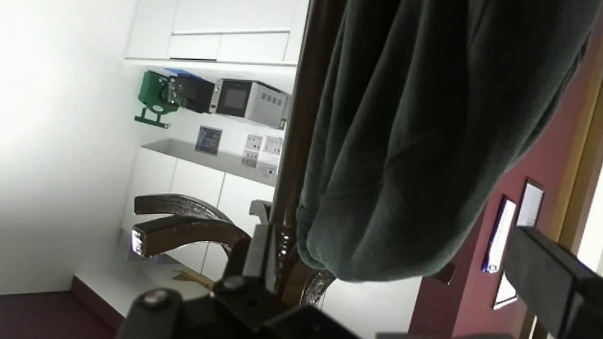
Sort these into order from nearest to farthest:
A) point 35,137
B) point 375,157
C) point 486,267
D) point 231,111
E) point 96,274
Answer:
point 375,157 < point 486,267 < point 231,111 < point 35,137 < point 96,274

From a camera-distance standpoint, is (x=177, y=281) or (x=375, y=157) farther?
(x=177, y=281)

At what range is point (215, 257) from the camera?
286.8cm

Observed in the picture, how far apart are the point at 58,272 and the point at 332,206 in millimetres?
3765

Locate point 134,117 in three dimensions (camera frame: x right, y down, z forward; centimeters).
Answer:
(-140.3, -43.6, 361.3)

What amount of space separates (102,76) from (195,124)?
31.15 inches

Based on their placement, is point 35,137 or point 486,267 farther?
point 35,137

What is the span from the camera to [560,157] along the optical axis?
94.76 inches

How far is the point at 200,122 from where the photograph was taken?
12.048 feet

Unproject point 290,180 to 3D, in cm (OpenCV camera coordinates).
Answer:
(-0.9, 1.0, 37.1)

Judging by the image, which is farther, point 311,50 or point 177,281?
point 177,281

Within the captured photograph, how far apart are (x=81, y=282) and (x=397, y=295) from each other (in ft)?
8.441

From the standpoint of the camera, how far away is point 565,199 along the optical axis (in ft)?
9.143

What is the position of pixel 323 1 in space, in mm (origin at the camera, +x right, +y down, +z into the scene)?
(19, -146, 377)

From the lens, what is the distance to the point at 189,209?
0.366 meters

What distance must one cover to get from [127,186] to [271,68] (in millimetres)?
1947

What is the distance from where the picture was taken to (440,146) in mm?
203

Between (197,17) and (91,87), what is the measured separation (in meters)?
1.073

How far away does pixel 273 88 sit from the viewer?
287.8 centimetres

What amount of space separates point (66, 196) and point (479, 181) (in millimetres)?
3665

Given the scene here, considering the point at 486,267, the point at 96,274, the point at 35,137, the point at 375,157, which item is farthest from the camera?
the point at 96,274

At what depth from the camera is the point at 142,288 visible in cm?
332.9

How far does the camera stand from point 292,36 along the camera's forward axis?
2.342 m
